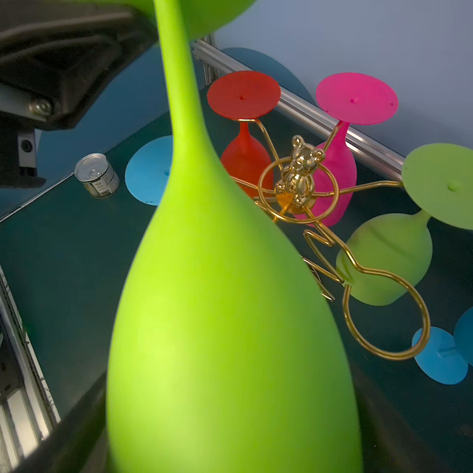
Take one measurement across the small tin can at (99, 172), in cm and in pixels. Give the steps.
Actual span: about 7.0 cm
Edges: (85, 186), (110, 164)
Span in the image = sqrt((110 - 85)^2 + (186 - 164)^2) = 33 px
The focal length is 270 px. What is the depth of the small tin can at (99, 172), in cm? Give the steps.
Distance = focal length * actual span / span in the image = 270 * 7.0 / 33 = 57.3 cm
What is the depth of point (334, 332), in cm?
6.9
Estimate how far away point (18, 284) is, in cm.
53.2
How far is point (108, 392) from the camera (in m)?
0.067
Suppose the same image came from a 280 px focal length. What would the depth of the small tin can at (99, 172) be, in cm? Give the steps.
Distance = focal length * actual span / span in the image = 280 * 7.0 / 33 = 59.4 cm
